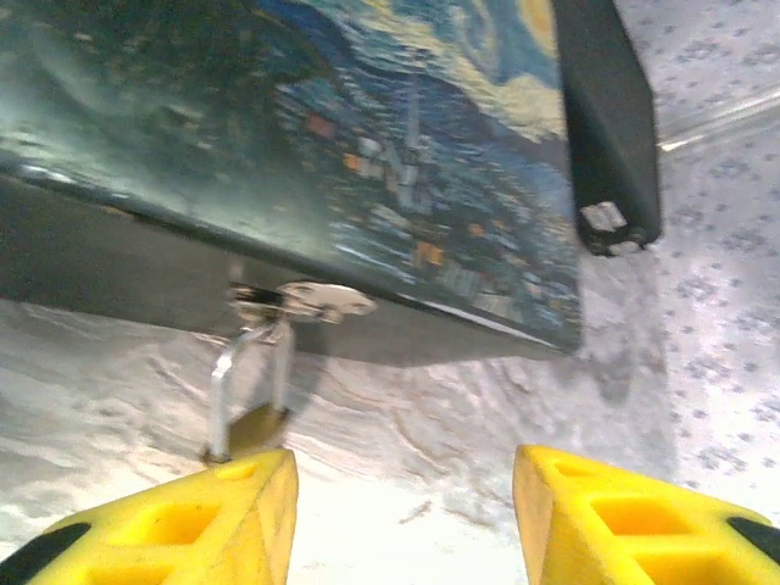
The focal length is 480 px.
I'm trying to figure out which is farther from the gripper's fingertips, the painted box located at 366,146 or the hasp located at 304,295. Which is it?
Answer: the painted box
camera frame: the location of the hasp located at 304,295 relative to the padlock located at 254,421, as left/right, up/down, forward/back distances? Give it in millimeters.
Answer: right: 24 millimeters, up: 38 millimeters, back: 46 millimeters
